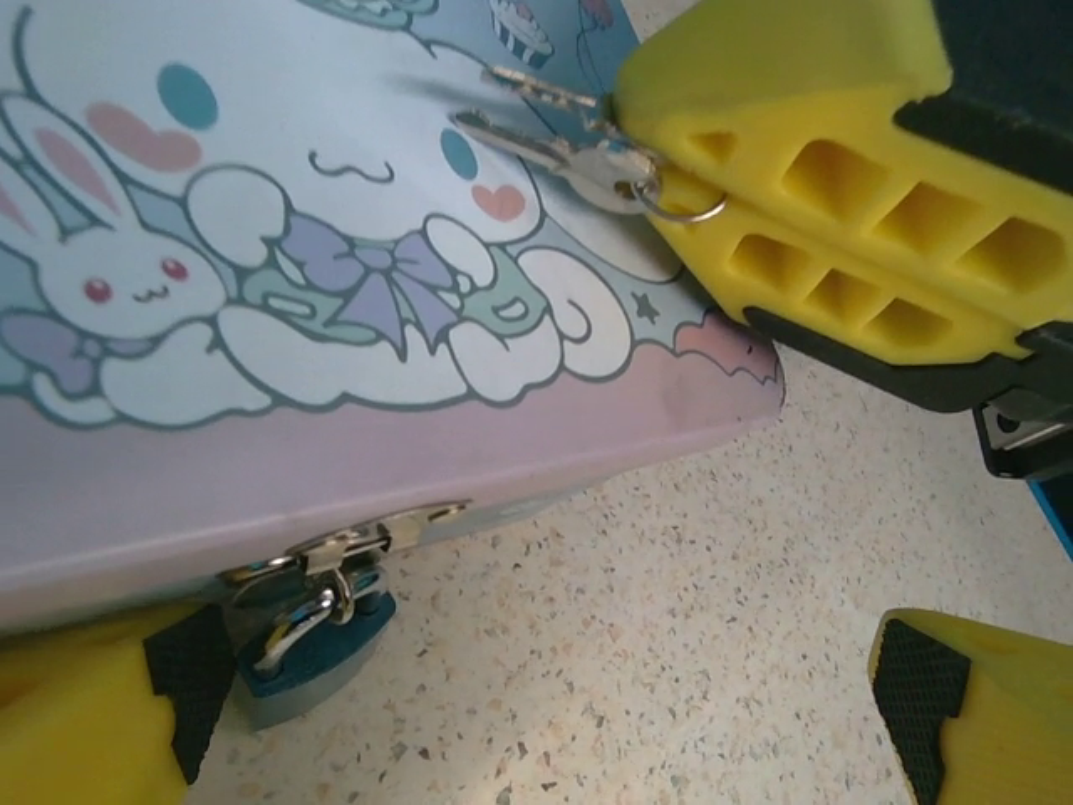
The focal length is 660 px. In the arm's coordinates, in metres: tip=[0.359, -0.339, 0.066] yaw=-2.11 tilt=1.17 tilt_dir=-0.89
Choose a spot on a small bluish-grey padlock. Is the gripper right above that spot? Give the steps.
Small bluish-grey padlock: pixel (316, 651)
Spot straight below the gripper: (376, 687)
Offset right in the image ≈ -0.019 m
Offset up in the image ≈ 0.002 m
Image right, in the arm's axes = (cos(yaw), sin(yaw)) = (cos(-2.11), sin(-2.11)) = (-0.513, -0.858)
Image up, in the arm's axes = (-sin(yaw), cos(yaw)) = (0.858, -0.513)
Move = offset right * image right + offset up * image up = -0.019 * (-0.513, -0.858) + 0.002 * (0.858, -0.513) = (0.011, 0.015) m
New position = tip + move = (0.359, -0.339) + (0.011, 0.015) = (0.370, -0.324) m
Length of the move = sqrt(0.011^2 + 0.015^2) = 0.019 m
Lined up (within 0.02 m)? 0.019 < 0.02, so yes
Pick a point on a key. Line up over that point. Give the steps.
Key: pixel (552, 148)
Spot straight below the gripper: (376, 687)
Offset right in the image ≈ -0.023 m, after correcting for the viewing angle (in raw pixels, the point is right of the landing spot)
Offset up in the image ≈ 0.060 m
Image right, in the arm's axes = (cos(yaw), sin(yaw)) = (cos(-2.11), sin(-2.11)) = (-0.513, -0.858)
Image up, in the arm's axes = (-sin(yaw), cos(yaw)) = (0.858, -0.513)
Move = offset right * image right + offset up * image up = -0.023 * (-0.513, -0.858) + 0.060 * (0.858, -0.513) = (0.063, -0.011) m
New position = tip + move = (0.359, -0.339) + (0.063, -0.011) = (0.422, -0.350) m
Length of the move = sqrt(0.063^2 + (-0.011)^2) = 0.064 m
Lined up before moving (within 0.02 m)? 0.064 >= 0.02, so no
